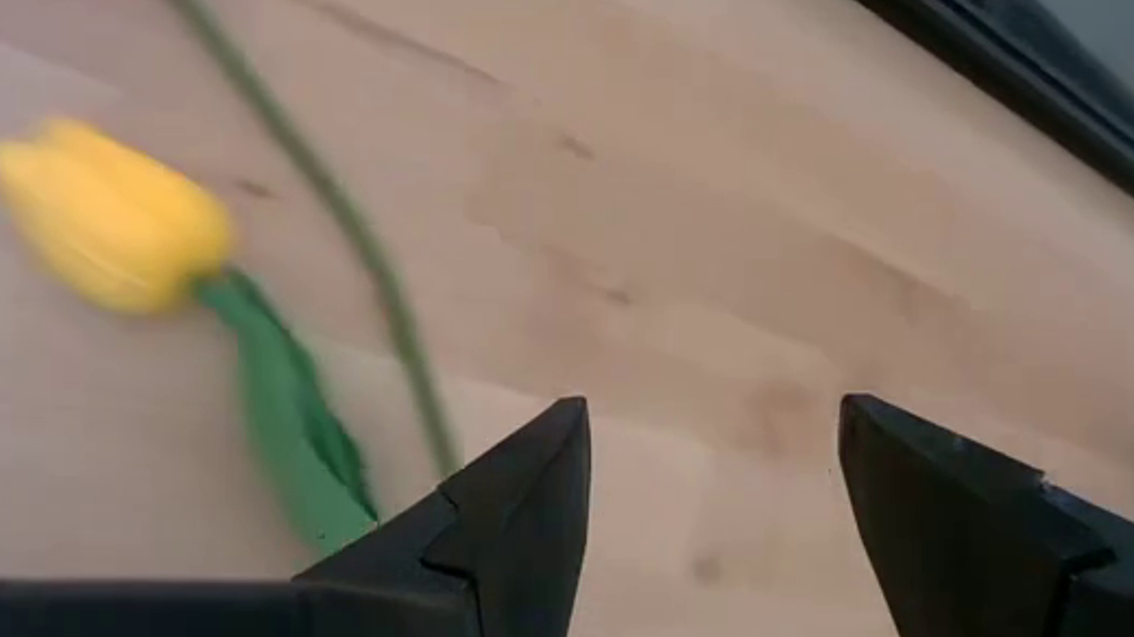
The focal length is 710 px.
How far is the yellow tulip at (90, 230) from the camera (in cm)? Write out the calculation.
Actual size ~ 3.3 cm
Endpoints: (60, 276), (141, 154)
Size in the image = sqrt((141 - 60)**2 + (276 - 154)**2) = 146 px
Distance = focal length * actual size / size in the image = 710 * 3.3 / 146 = 16.0 cm
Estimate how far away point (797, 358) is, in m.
0.279
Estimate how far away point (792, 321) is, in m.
0.280
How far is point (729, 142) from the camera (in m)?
0.271
